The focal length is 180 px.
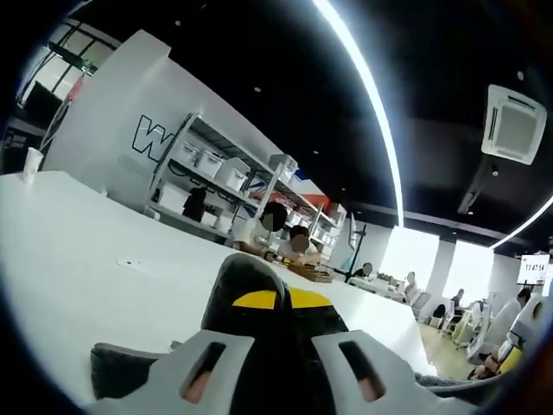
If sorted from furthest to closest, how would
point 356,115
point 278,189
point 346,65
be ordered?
point 278,189 > point 356,115 > point 346,65

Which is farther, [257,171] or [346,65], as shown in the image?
[257,171]

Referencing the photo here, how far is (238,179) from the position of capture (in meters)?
2.32

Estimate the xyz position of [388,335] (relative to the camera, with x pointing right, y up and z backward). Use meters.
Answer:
(0.374, -0.439, -0.425)

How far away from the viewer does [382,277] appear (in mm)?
3142

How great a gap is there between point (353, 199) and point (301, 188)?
5.307ft

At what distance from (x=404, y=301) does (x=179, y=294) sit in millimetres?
4037

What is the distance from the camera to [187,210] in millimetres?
2207

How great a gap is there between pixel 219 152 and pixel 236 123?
637 millimetres

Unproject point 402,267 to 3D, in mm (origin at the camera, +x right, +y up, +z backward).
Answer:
(3703, -1822, -4368)

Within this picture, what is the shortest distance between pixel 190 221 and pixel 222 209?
73.6 centimetres

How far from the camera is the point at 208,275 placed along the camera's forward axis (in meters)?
0.48

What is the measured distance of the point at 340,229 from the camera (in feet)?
17.23

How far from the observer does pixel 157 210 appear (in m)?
1.60

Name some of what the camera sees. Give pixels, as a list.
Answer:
- desk (268, 270)
- white cup (32, 162)
- white table (86, 260)

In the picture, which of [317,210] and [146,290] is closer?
[146,290]

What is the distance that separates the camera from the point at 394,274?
4420 millimetres

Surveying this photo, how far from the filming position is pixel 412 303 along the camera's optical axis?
2.68 m
